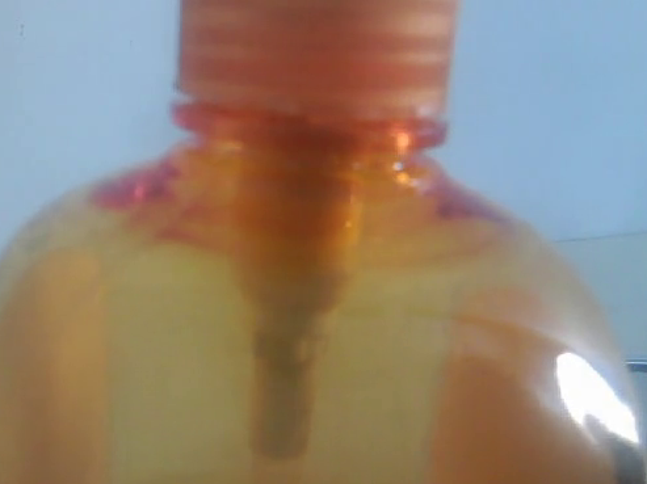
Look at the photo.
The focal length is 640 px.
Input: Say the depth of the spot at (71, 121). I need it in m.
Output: Approximately 0.400m.
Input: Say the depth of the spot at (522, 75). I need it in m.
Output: Approximately 0.483m.
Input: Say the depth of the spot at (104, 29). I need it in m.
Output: Approximately 0.383m.
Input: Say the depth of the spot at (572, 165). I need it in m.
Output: Approximately 0.532m.
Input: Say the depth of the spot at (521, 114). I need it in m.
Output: Approximately 0.498m.
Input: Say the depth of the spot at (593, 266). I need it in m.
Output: Approximately 0.507m.
